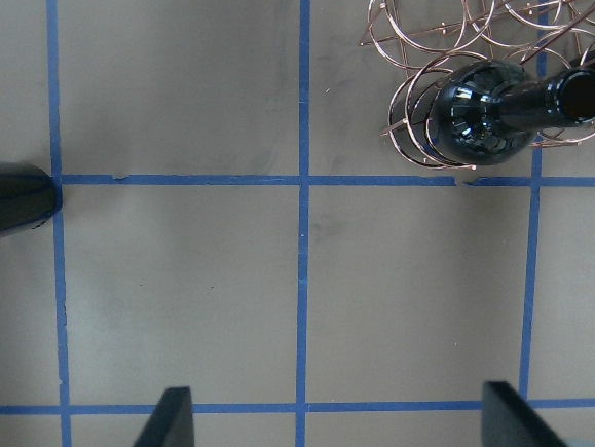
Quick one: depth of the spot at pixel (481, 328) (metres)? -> About 0.498 m.
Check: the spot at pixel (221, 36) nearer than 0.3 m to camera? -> no
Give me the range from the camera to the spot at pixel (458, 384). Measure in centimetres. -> I'd say 50.4 cm.
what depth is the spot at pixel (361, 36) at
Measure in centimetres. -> 46.1 cm.
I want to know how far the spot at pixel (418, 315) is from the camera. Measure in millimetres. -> I'd estimate 495 mm.
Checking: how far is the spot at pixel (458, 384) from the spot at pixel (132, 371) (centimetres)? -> Best guess: 34.3 cm.
